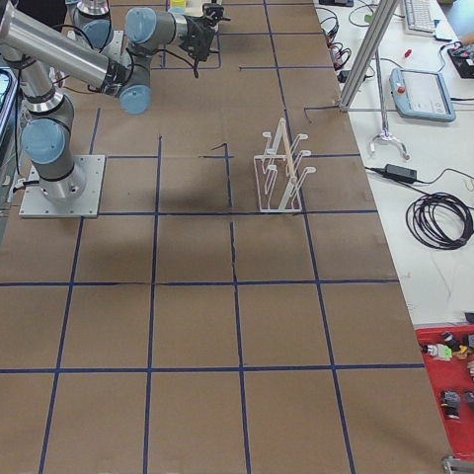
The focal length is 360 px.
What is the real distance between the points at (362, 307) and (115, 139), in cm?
99.3
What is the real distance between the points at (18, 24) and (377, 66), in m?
1.447
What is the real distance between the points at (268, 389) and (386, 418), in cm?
28.7
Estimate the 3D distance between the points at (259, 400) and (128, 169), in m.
0.828
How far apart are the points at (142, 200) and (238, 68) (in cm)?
76.0
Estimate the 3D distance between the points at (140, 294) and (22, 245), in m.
0.409
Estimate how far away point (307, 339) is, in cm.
97.8
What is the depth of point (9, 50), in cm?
91.3
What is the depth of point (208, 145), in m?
1.326
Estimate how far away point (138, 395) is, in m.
0.913
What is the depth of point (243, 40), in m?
1.629
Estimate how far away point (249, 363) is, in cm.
94.9
